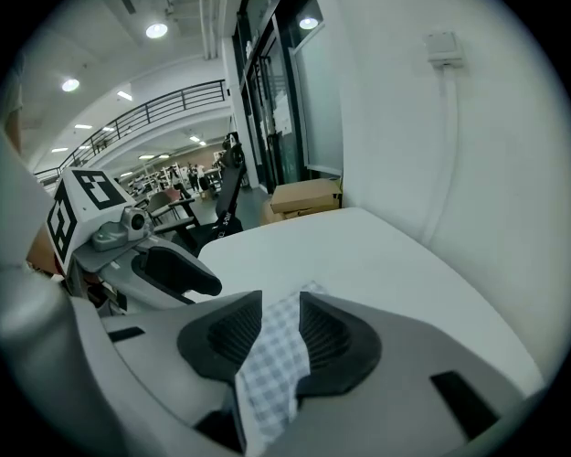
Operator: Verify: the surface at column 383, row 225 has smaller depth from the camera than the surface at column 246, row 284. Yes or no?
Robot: no
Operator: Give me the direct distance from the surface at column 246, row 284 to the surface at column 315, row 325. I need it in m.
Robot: 0.222 m
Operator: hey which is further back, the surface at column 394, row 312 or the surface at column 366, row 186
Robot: the surface at column 366, row 186
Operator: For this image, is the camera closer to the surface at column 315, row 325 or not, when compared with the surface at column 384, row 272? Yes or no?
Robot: yes
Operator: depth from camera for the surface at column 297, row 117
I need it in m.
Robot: 1.136 m
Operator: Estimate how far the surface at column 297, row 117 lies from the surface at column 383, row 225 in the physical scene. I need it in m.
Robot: 1.328 m
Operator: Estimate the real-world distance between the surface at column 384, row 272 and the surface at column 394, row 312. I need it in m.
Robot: 0.088 m
